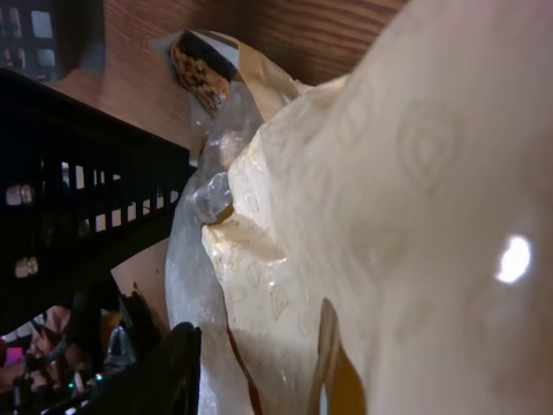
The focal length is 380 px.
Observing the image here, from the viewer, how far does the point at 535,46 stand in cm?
8.3

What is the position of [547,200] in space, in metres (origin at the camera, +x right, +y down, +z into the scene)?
(0.061, -0.002, 0.081)

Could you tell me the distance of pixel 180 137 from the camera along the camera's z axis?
0.258m

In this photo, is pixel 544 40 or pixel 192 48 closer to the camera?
pixel 544 40

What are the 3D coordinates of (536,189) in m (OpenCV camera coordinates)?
(0.060, -0.004, 0.082)

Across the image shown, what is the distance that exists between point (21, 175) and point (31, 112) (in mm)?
16

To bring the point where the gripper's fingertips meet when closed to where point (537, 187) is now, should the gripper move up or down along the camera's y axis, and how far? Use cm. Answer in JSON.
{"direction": "up", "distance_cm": 3.9}

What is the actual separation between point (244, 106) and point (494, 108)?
0.269 ft

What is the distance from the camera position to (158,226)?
5.52 inches

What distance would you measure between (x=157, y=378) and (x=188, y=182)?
92mm

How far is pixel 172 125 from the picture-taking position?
26.6 cm

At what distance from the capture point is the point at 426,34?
0.336 ft

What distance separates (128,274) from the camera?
46.0 cm

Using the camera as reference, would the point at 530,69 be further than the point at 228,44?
No

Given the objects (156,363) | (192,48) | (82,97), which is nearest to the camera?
(156,363)

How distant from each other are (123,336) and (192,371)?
341 millimetres

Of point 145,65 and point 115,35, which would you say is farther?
point 115,35

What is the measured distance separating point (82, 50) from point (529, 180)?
0.403 metres

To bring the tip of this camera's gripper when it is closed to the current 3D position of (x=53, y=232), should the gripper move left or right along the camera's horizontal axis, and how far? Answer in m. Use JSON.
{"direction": "left", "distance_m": 0.067}

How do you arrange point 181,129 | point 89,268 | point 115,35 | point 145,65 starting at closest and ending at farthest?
point 89,268, point 181,129, point 145,65, point 115,35

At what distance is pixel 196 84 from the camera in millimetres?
155

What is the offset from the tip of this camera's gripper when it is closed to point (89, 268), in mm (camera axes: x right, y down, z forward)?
(-64, -15, 26)

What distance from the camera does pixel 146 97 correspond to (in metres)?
0.299

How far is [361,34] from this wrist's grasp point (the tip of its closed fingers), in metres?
0.099

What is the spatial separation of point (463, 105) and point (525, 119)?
15 mm

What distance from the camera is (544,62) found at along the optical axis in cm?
8.1

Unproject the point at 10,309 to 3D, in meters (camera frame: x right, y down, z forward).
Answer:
(-0.075, 0.029, 0.109)
